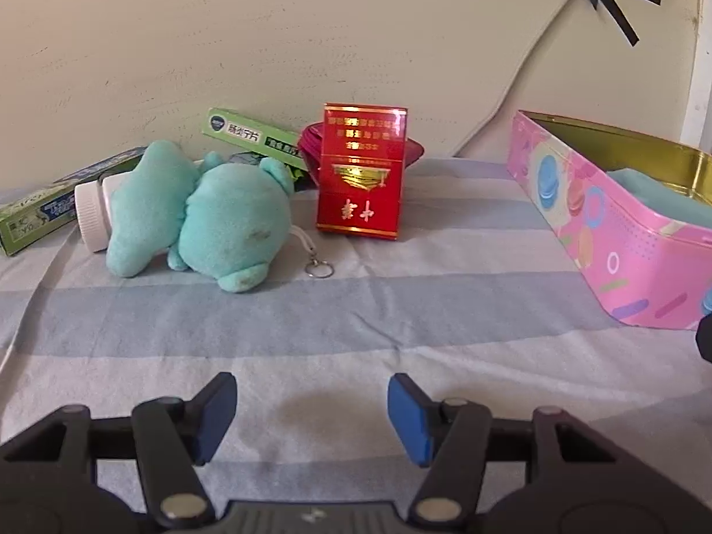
Query: Swinging the camera right or left would put the plush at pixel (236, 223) farther from the centre of view. Which is it?
1. right 2. left
Result: 1.
Query: If you covered the half of the photo that does show the part of the pink tin at pixel (656, 271), which half would stay visible, left or right?
1. left 2. right
Result: 1.
Query: Of the left or right border of the picture, which does the pink tin at pixel (656, 271) sit nearer to?
1. left 2. right
Result: 2.
Query: If an object at the centre and the plush were listed from right to left, would the plush be listed after or before the centre object?
1. after 2. before
Result: 1.
